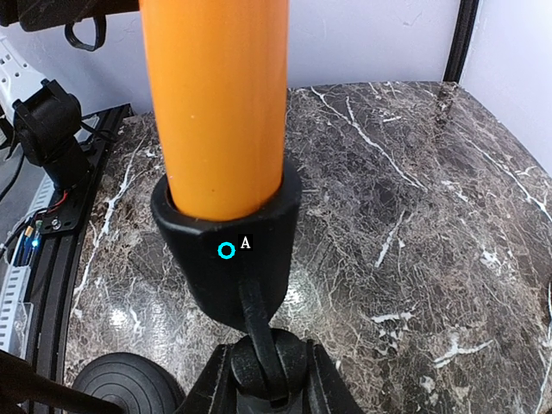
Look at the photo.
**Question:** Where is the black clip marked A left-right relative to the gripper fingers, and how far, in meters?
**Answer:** 0.010 to the left

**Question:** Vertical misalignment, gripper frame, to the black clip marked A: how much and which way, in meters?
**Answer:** 0.048 up

